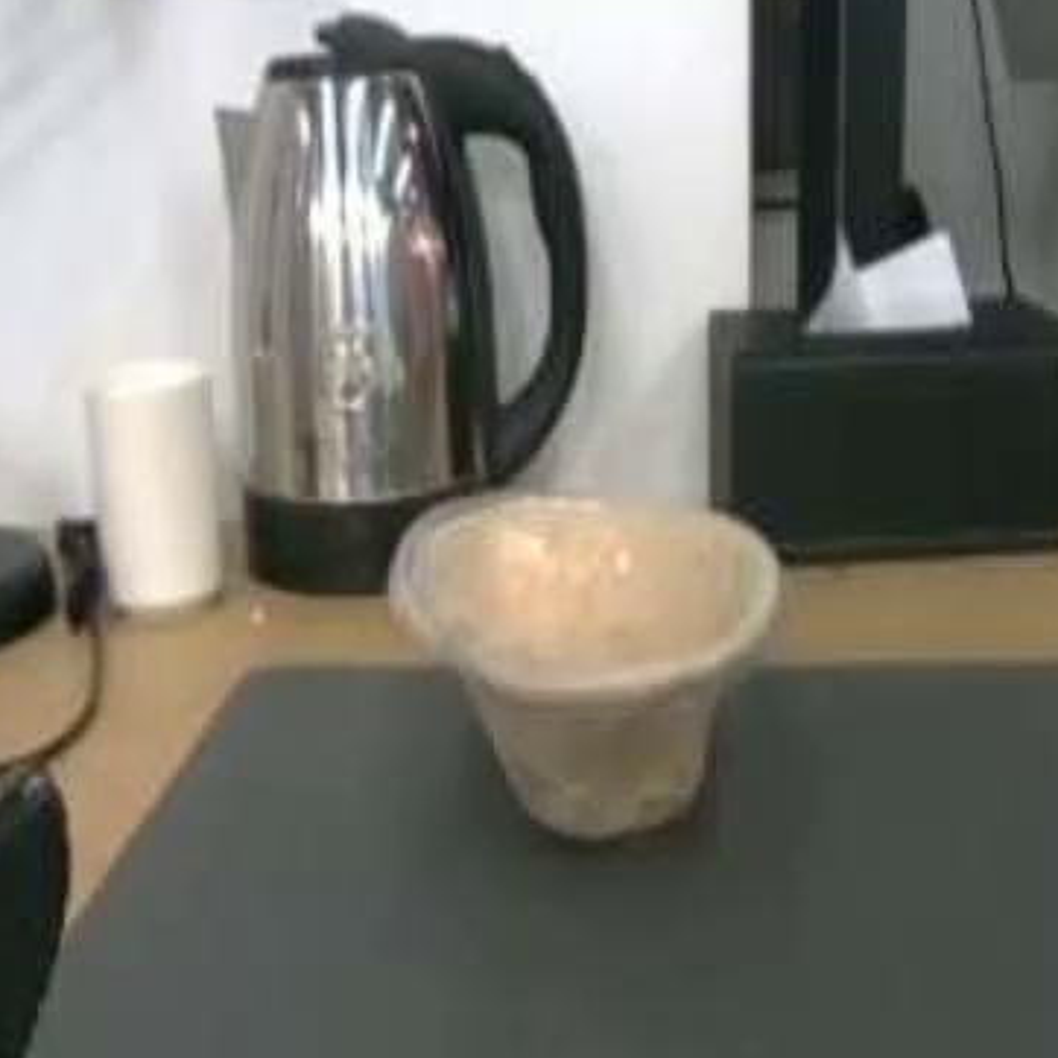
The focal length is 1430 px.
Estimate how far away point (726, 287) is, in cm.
87.7
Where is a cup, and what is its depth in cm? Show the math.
Position in the image: (153, 413)
Endpoints: (93, 490), (219, 481)
Span in the image = √((219 − 93)² + (490 − 481)²) = 126 px
Physical span ≈ 6.5 cm
Depth = focal length × physical span / span in the image = 1430 × 6.5 / 126 = 73.8 cm
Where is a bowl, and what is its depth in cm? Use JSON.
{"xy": [591, 623], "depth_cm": 61.3}
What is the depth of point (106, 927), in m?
0.48
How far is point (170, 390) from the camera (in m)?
0.74
